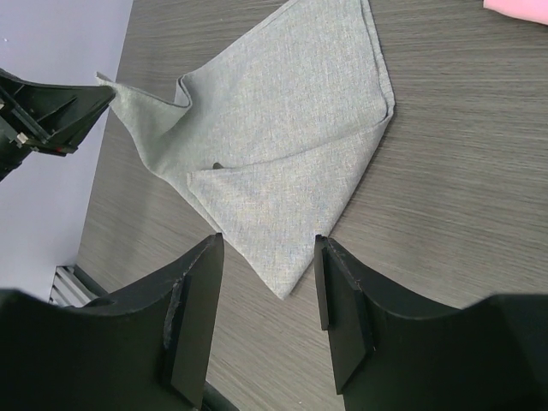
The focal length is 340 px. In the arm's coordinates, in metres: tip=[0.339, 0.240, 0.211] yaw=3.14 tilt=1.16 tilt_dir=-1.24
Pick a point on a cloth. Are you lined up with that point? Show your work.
Cloth: pixel (289, 110)
Going straight down, the gripper lands at: (401, 254)
Error right in the image: about -0.113 m
Error up in the image: about 0.166 m
Image right, in the arm's axes = (cos(yaw), sin(yaw)) = (cos(3.14), sin(3.14)) = (-1.000, 0.002)
Image up, in the arm's axes = (-sin(yaw), cos(yaw)) = (-0.002, -1.000)
Move = error right * image right + error up * image up = -0.113 * (-1.000, 0.002) + 0.166 * (-0.002, -1.000) = (0.113, -0.166) m
New position = tip + move = (0.339, 0.240) + (0.113, -0.166) = (0.452, 0.074) m
Distance to move = sqrt(0.113^2 + (-0.166)^2) = 0.201 m
Lined up (within 0.02 m)? 0.201 >= 0.02, so no
